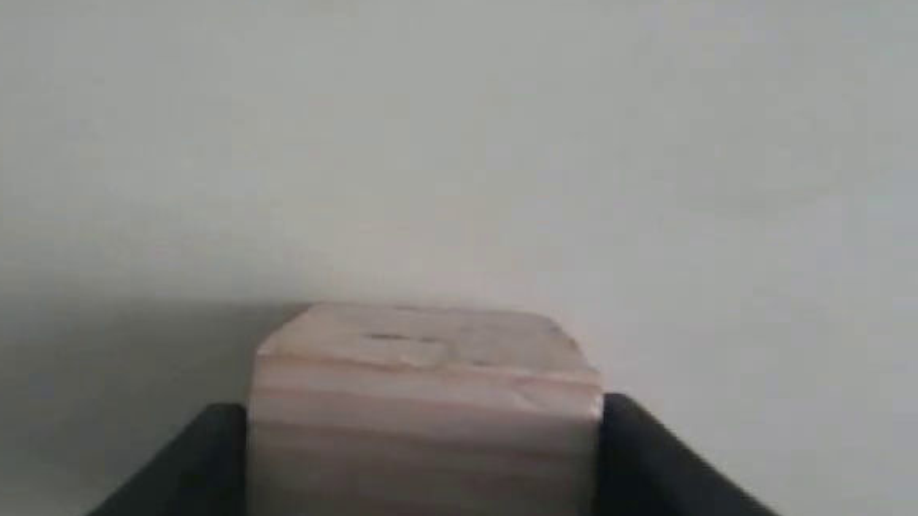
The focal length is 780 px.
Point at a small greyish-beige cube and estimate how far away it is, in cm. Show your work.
Location: (421, 438)
Endpoints: (248, 476), (591, 491)
Apparent size = sqrt((591 - 248)**2 + (491 - 476)**2) = 343 px
Real size ~ 4.7 cm
Distance = focal length * real size / apparent size = 780 * 4.7 / 343 = 10.7 cm
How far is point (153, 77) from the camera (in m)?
0.16
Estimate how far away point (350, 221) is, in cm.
15.6
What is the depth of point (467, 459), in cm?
10.6
